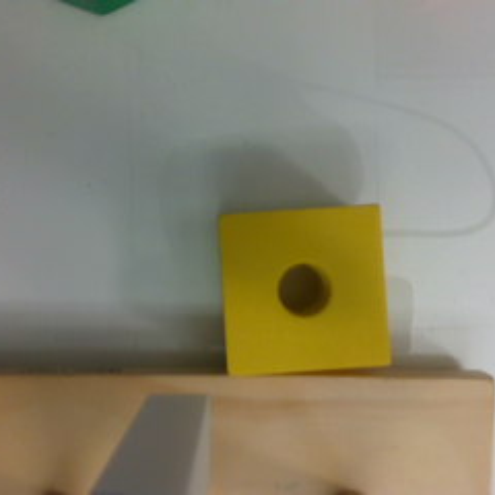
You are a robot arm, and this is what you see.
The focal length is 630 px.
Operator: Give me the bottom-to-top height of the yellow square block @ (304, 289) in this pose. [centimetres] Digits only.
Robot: 3.0
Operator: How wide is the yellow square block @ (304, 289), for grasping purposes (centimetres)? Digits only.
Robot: 4.9
